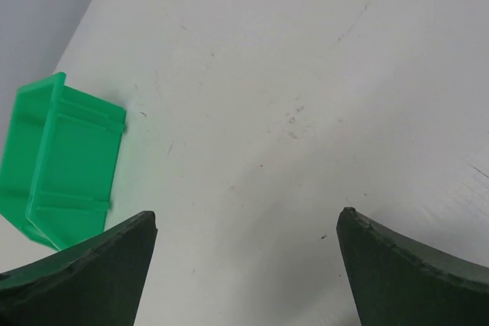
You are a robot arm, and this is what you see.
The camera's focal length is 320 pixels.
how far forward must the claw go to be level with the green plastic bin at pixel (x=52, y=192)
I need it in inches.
Around 3.9 in.
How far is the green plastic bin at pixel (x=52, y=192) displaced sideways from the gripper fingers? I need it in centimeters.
Left: 18.8 cm.
